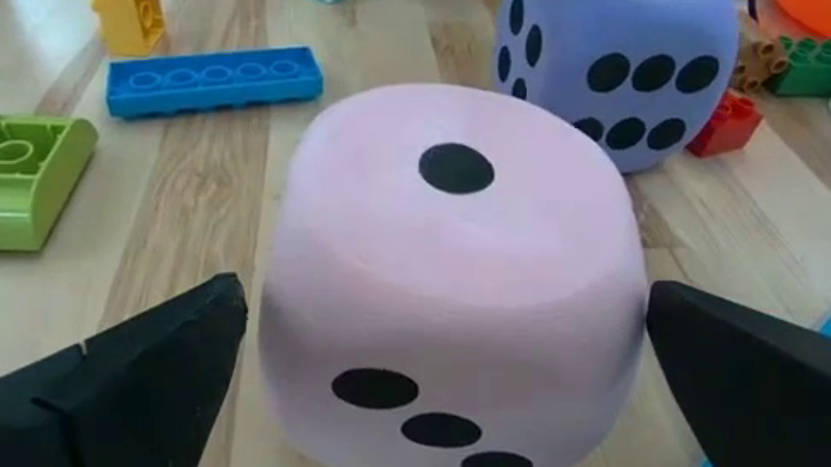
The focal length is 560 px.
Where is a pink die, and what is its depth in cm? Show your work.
Location: (459, 238)
Edges: (269, 257), (645, 324)
Size in pixels = √((645 − 269)² + (324 − 257)²) = 382 px
Real size ≈ 7.6 cm
Distance from the camera = focal length × real size / size in pixels = 560 × 7.6 / 382 = 11.1 cm
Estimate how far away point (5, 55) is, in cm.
28.1
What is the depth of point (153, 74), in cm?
25.7
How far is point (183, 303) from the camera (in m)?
0.091
